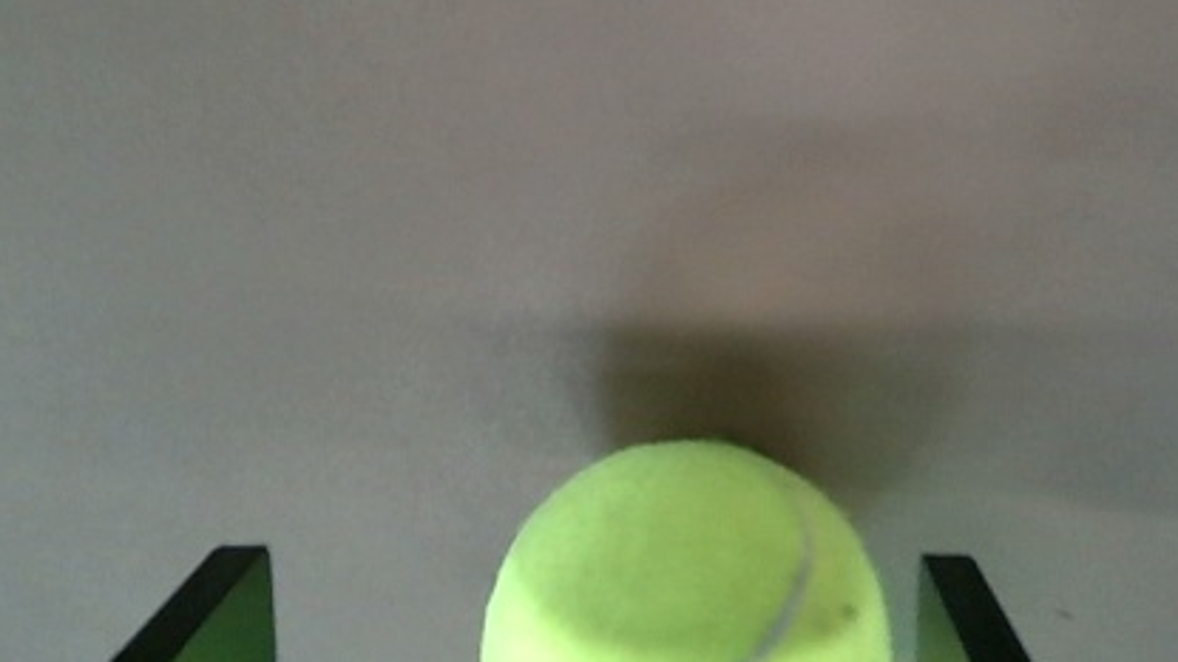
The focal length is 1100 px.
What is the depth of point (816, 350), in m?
0.195
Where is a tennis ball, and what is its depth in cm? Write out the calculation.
Position in the image: (685, 640)
Edges: (483, 647), (889, 647)
Size in the image = 889 − 483 = 406 px
True size ≈ 5.9 cm
Depth = focal length × true size ÷ size in the image = 1100 × 5.9 ÷ 406 = 16.0 cm
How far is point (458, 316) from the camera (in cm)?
20.7
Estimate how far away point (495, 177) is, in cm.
18.7
